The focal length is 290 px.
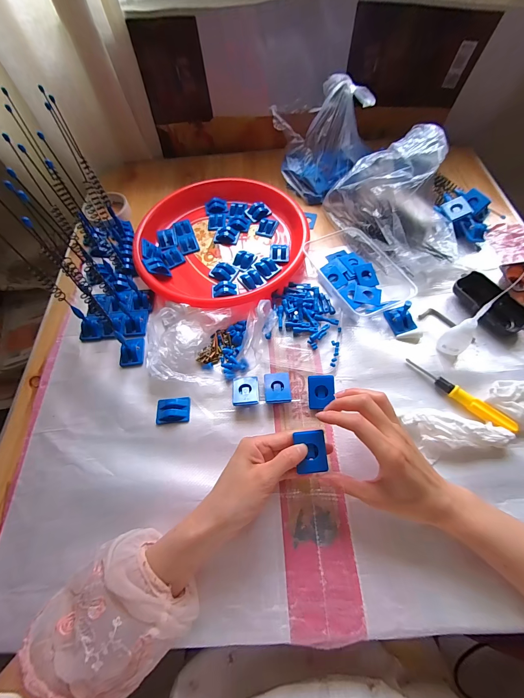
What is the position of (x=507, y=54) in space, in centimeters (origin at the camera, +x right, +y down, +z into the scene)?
(45.2, -54.4, 53.8)

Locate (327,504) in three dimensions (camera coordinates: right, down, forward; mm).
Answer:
(75, 179, 335)

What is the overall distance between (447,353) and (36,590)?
57.3 cm

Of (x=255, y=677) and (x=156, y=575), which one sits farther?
(x=255, y=677)

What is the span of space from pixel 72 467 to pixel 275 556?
269 mm

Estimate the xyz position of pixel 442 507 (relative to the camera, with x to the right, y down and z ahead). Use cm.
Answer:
(17.3, 15.2, 27.9)

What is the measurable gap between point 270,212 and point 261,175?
0.426 feet

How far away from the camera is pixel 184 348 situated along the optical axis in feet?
1.331

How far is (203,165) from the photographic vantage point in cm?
67.6

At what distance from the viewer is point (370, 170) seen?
1.677 feet

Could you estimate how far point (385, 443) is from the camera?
0.277 m

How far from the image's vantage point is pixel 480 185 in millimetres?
594

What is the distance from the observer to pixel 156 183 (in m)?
0.655

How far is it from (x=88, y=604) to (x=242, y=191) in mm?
632

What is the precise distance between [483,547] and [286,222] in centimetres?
52.6

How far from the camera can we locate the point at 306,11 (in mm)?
531

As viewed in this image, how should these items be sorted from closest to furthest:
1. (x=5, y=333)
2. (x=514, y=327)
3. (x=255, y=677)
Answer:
(x=255, y=677) → (x=514, y=327) → (x=5, y=333)

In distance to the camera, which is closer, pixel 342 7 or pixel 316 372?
pixel 316 372

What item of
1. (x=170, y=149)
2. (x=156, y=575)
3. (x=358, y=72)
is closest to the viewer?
(x=156, y=575)

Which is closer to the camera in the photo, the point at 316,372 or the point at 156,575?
the point at 156,575

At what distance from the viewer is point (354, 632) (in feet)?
0.930

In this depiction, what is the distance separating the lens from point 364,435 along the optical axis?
0.284m

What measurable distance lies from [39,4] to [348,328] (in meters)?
0.756
